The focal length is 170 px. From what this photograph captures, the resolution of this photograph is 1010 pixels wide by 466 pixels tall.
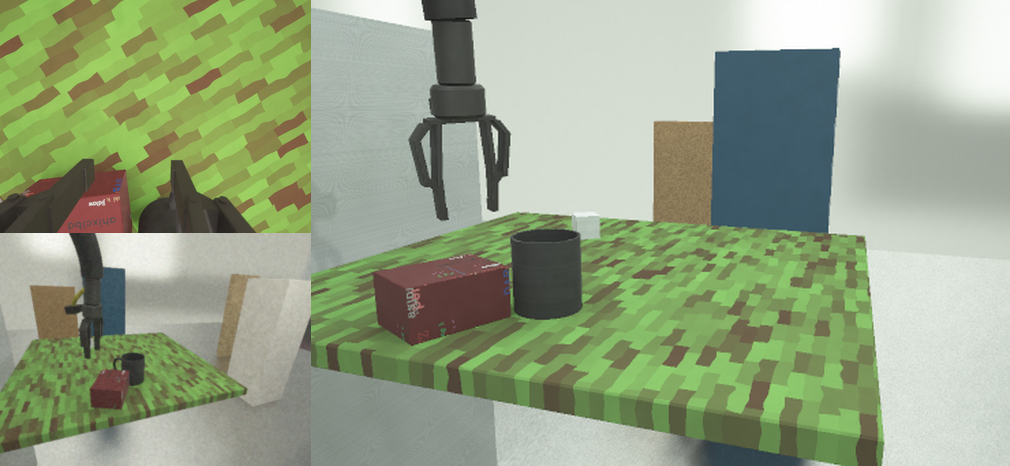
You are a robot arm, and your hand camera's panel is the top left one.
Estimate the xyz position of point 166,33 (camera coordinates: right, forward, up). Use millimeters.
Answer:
(16, 229, 114)

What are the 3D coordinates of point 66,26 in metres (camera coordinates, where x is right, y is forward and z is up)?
(-0.117, 0.220, 0.120)

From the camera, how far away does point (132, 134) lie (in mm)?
239

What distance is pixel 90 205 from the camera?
0.179 meters

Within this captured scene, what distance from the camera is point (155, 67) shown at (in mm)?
232

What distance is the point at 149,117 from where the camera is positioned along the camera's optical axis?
23.8cm

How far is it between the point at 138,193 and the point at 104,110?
0.132 metres

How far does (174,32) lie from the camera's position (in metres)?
0.229

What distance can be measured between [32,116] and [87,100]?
78 mm

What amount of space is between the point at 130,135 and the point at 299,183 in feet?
0.901

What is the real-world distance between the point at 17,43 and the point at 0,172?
178 mm

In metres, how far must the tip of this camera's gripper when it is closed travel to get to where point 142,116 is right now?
0.112

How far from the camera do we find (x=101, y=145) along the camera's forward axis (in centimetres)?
23.8

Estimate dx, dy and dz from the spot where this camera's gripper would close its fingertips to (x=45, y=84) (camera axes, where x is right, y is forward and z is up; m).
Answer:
(-0.130, 0.091, 0.086)

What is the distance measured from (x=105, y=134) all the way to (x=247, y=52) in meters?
0.233

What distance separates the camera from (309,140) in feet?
0.840

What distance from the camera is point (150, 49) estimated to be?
0.752 ft

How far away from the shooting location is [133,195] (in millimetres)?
247

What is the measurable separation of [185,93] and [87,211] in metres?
0.188

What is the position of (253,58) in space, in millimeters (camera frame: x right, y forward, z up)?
(140, 239, 83)
